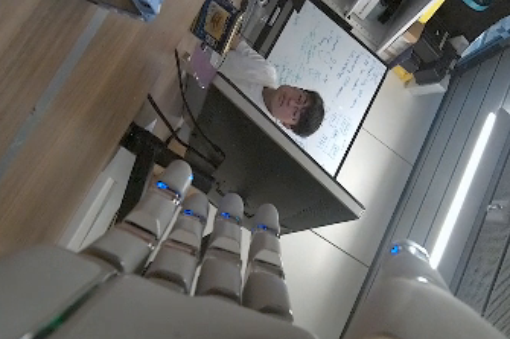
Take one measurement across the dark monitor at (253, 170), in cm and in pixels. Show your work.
True size ≈ 34.1 cm
Opposite edges: (197, 116), (312, 227)
Size in the image = √((312 - 197)² + (227 - 116)²) = 160 px
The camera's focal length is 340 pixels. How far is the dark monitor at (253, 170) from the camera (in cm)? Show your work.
Distance = focal length × true size / size in the image = 340 × 34.1 / 160 = 72.5 cm
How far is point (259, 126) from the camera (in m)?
0.620
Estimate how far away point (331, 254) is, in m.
2.553
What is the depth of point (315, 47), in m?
2.345
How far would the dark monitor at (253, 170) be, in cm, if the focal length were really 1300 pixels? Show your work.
Distance = focal length × true size / size in the image = 1300 × 34.1 / 160 = 277.1 cm
